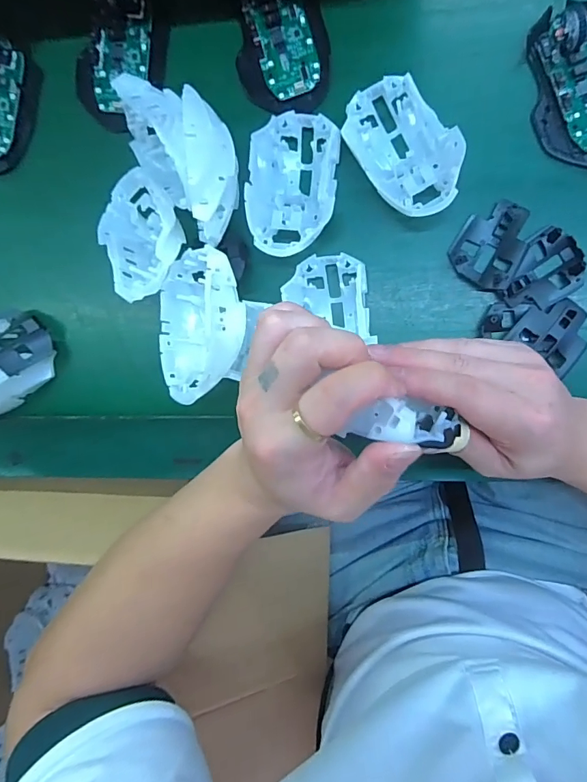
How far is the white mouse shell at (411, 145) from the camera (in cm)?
33.5
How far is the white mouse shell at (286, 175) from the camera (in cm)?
34.3
